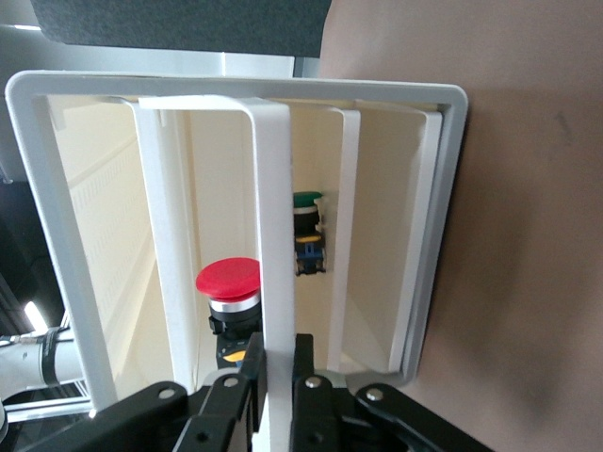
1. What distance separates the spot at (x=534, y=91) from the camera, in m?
I'd estimate 0.211 m.
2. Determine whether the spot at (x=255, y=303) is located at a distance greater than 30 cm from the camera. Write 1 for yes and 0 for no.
0
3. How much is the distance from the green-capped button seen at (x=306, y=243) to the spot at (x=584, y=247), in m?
~0.217 m
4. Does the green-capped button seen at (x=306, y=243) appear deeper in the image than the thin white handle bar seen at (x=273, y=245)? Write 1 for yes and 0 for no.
1
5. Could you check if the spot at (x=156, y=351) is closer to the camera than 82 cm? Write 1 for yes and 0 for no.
1
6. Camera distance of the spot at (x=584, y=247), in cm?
That's 18.5 cm.
